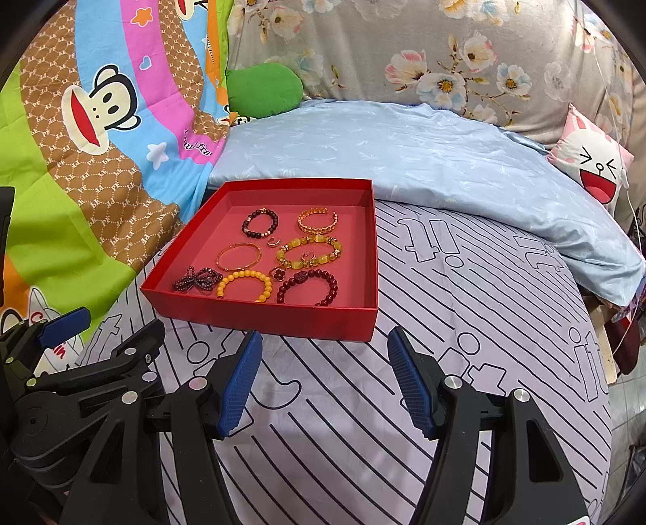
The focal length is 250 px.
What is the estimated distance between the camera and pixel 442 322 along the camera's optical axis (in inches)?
9.16

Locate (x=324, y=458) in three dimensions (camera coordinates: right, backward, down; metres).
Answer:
(0.000, -0.152, 0.142)

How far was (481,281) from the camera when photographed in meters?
0.266

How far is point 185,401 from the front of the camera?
6.2 centimetres

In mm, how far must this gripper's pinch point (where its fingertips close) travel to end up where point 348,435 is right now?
99

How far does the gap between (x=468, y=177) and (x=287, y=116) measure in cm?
70.2

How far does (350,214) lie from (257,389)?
10.90 inches

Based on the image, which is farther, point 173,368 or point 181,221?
point 181,221

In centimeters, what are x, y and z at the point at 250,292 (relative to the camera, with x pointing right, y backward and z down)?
(-8.2, -27.3, 2.3)

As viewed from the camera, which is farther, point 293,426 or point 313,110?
point 313,110

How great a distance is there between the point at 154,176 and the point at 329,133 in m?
0.445

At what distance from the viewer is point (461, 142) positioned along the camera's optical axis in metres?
0.608

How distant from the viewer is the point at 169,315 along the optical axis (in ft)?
0.797

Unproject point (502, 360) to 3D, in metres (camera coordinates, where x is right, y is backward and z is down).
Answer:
(0.177, -0.192, 0.088)

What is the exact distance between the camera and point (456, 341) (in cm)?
21.5

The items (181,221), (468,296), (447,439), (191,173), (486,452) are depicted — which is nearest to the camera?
(447,439)

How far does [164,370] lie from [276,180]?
0.310 metres

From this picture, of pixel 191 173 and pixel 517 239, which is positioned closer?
pixel 517 239

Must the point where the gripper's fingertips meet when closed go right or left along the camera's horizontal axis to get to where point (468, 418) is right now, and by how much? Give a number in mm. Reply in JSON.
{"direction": "right", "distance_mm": 40}

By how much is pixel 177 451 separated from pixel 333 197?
1.247ft

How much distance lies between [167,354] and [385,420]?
0.221 m

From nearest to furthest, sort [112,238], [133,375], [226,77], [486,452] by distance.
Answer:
[133,375], [486,452], [112,238], [226,77]

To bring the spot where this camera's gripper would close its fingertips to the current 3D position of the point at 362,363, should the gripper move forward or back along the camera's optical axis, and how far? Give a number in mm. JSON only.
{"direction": "forward", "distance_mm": 80}

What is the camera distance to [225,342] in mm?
228

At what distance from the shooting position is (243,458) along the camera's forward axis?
0.491ft

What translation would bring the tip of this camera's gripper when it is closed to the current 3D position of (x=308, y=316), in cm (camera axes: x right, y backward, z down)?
(-1.4, -7.2, 0.0)

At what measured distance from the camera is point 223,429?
2.38 inches
